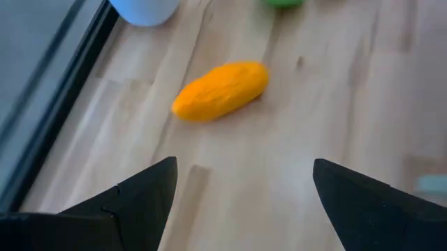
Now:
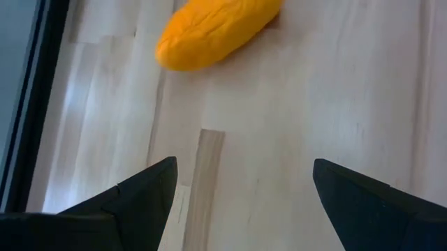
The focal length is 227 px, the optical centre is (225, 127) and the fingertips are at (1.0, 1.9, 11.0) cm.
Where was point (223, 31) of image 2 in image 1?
[224, 101]
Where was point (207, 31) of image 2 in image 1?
[213, 99]
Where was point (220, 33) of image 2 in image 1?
[221, 101]
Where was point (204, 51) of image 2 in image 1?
[207, 110]
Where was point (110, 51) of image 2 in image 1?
[129, 92]
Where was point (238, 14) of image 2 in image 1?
[235, 92]
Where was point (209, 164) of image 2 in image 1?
[195, 193]
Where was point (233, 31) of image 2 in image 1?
[230, 101]
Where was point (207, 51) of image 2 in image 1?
[209, 111]
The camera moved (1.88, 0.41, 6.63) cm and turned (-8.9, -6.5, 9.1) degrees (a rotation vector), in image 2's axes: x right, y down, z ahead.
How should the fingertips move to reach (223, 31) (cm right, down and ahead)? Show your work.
In image 1: (224, 101)
Lens distortion: small
Corrected for the turn = (224, 101) rotated by (8.9, 6.5, -9.1) degrees = (243, 63)
Parallax in y = 63 - 31 = 32 px
Pixels from centre = 63 - 127 = -64 px
Depth = (focal length * move down - pixels from centre * move ahead) / parallax = (227 * 0.41 - (-64) * 6.63) / 32 = (93.07 - (-424.32)) / 32 = 517.39 / 32 = 16.2 cm
Right of the camera = (x - centre x) * depth / focal length = (223 - 225) * 16.2 / 227 = -0.1 cm
Down from the camera = (y - centre y) * depth / focal length = (31 - 127) * 16.2 / 227 = -6.9 cm
From the fingertips = (right, down, depth) - fingertips = (-0.1, -6.9, 16.2) - (1.0, 1.9, 11.0) = (-1.1, -8.8, 5.2) cm
Between the fingers? no
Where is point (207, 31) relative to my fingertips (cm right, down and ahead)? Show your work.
In image 1: (213, 99)
Lens distortion: small
Corrected for the turn = (213, 99) rotated by (8.9, 6.5, -9.1) degrees = (231, 63)
Parallax in y = 63 - 31 = 32 px
Pixels from centre = 63 - 127 = -64 px
Depth = (focal length * move down - pixels from centre * move ahead) / parallax = (227 * 0.41 - (-64) * 6.63) / 32 = (93.07 - (-424.32)) / 32 = 517.39 / 32 = 16.2 cm
Right of the camera = (x - centre x) * depth / focal length = (207 - 225) * 16.2 / 227 = -1.3 cm
Down from the camera = (y - centre y) * depth / focal length = (31 - 127) * 16.2 / 227 = -6.9 cm
From the fingertips = (right, down, depth) - fingertips = (-1.3, -6.9, 16.2) - (1.0, 1.9, 11.0) = (-2.3, -8.8, 5.2) cm
Between the fingers? no
